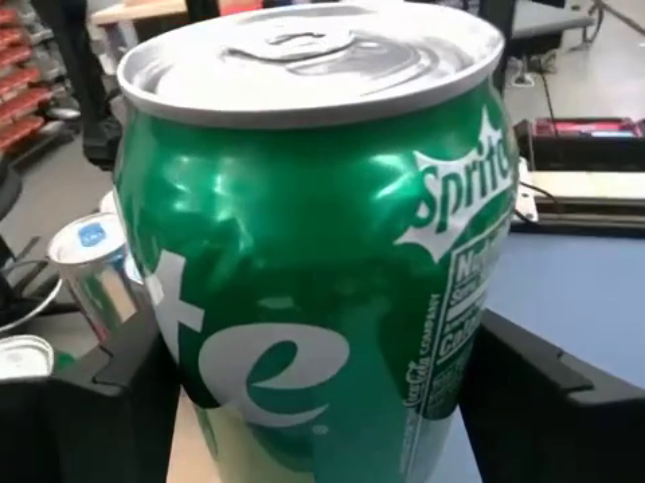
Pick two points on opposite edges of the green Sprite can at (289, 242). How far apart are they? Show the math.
Real size ≈ 5.8 cm
Opposite edges: (131, 242), (500, 242)
Size in pixels = 500 − 131 = 369 px
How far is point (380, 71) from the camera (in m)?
0.062
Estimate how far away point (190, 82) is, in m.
0.065
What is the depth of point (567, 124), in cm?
176.9
